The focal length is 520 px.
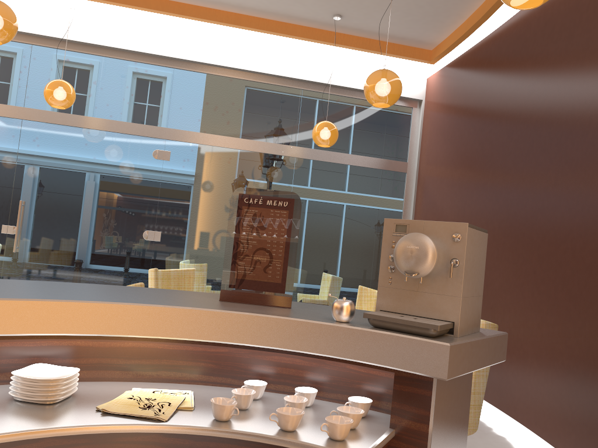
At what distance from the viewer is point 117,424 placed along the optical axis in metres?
1.32

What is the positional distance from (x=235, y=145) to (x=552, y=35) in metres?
3.71

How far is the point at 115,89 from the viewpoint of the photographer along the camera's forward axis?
6281mm

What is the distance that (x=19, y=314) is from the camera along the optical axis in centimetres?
140

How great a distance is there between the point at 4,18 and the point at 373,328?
3329 mm

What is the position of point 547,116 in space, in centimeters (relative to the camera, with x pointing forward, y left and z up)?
(427, -205, 89)

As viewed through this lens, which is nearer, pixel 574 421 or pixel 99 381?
pixel 99 381

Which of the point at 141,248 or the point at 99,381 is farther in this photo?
the point at 141,248

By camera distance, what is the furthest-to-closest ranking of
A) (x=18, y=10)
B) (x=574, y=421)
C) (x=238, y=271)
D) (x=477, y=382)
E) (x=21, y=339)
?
(x=18, y=10)
(x=574, y=421)
(x=477, y=382)
(x=238, y=271)
(x=21, y=339)

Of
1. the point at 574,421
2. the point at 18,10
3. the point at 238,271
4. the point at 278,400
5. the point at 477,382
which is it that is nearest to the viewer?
the point at 278,400

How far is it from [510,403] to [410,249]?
11.4ft

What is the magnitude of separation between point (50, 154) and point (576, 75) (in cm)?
550

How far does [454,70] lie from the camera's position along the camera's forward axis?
625cm

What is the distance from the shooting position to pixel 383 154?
6.95 m

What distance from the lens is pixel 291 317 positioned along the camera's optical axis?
1.60 metres

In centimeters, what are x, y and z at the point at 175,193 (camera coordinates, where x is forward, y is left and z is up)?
(639, 152, 38)

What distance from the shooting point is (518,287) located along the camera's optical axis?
4.43 meters

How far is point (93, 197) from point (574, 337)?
17.1 ft

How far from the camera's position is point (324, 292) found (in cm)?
673

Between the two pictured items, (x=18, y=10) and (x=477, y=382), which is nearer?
(x=477, y=382)

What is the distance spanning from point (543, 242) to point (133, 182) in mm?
4561

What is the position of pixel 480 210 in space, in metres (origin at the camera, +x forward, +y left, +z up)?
(5.27, -1.85, 0.14)

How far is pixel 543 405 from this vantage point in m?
3.88
